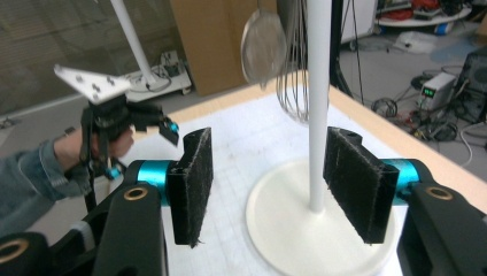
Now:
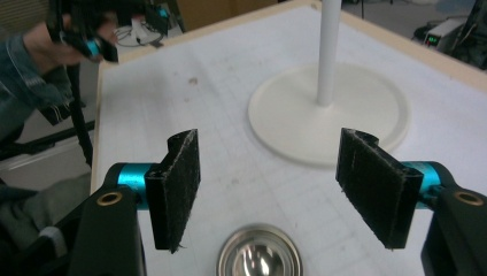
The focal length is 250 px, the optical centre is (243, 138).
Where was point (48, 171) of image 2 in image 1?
[53, 220]
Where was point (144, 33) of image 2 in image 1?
[153, 79]
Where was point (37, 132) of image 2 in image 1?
hidden
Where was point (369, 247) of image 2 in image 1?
out of view
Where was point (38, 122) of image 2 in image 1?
hidden
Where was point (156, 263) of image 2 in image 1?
out of view
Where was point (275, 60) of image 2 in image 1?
[272, 149]
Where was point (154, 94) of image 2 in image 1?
hidden
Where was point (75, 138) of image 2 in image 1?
hidden
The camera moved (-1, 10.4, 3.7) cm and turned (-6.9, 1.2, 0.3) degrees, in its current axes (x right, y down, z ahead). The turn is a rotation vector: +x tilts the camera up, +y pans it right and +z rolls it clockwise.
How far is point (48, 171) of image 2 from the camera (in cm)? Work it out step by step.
Same point in image 1: (53, 220)
Lens distortion: small
Without the rotation = (53, 220) rotated by (6.9, -1.2, -0.3) degrees = (51, 190)
Shift in y = 190 - 171 = 19 px
Pixels from centre = 190 - 138 = 52 px
Depth = (focal length * move down - pixels from centre * move ahead) / shift = (250 * 10.4 - 52 * 3.7) / 19 = (2600 - 192.4) / 19 = 2407.6 / 19 = 126.7 cm
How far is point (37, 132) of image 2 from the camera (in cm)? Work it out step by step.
Same point in image 1: hidden, so can't triangulate
Depth by eye ≈ 150.3 cm
